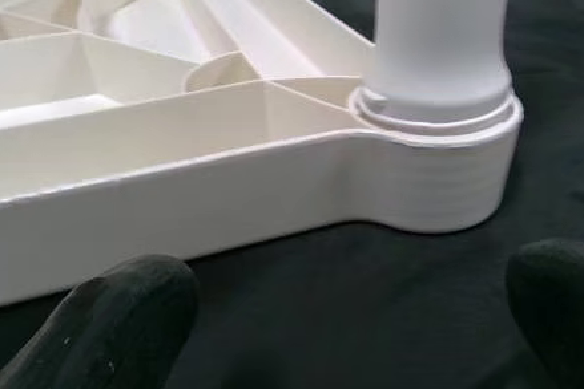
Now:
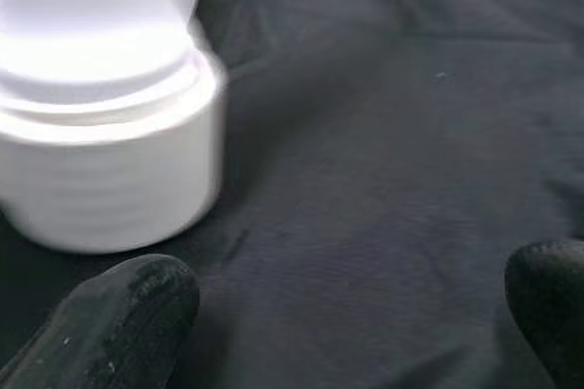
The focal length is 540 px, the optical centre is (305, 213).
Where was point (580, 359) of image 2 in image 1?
on the gripper
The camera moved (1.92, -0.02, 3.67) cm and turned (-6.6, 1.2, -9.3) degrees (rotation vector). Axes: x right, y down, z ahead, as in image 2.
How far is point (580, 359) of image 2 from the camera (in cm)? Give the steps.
Match in image 1: it moves with the camera, so can't triangulate
Estimated depth ≈ 7.5 cm
